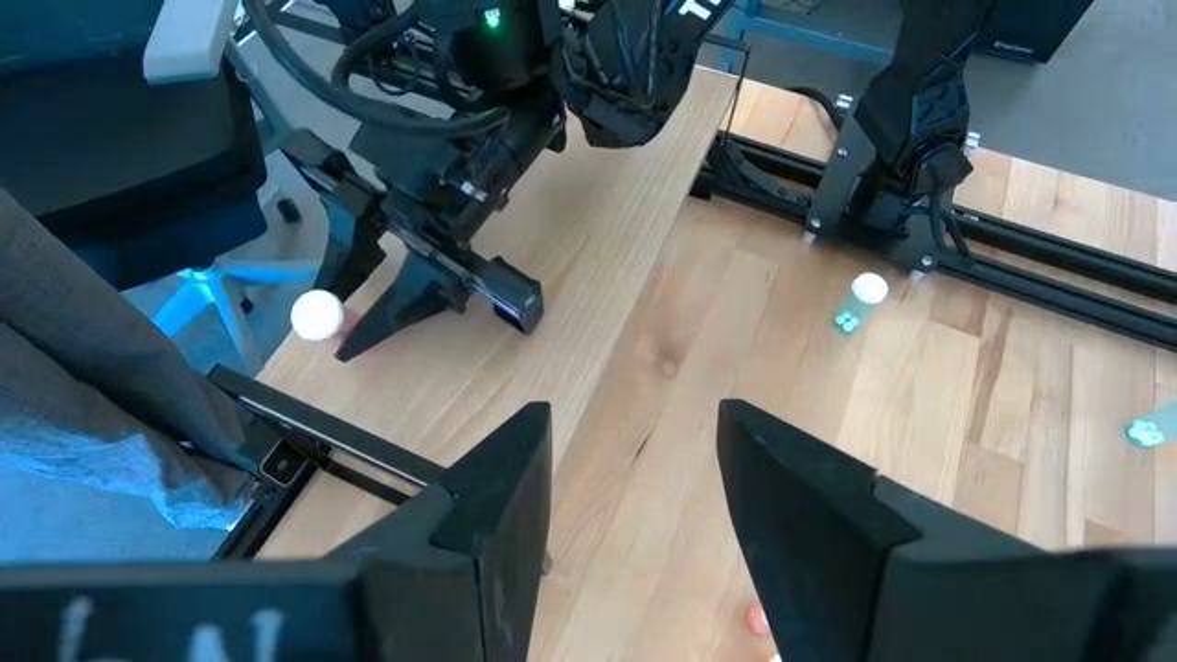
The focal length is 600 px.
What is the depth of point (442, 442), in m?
0.349
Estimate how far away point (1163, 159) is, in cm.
184.4
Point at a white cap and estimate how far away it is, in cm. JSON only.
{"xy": [317, 311], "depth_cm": 32.9}
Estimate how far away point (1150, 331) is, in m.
0.531
